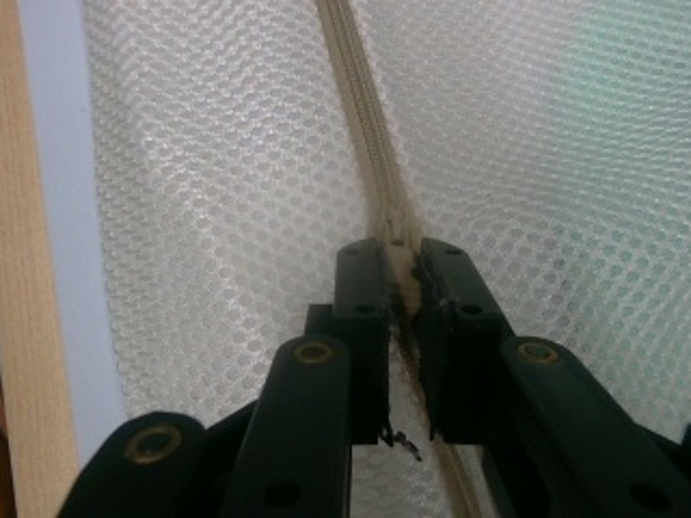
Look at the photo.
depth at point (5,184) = 15 cm
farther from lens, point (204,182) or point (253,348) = point (204,182)
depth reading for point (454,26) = 15 cm
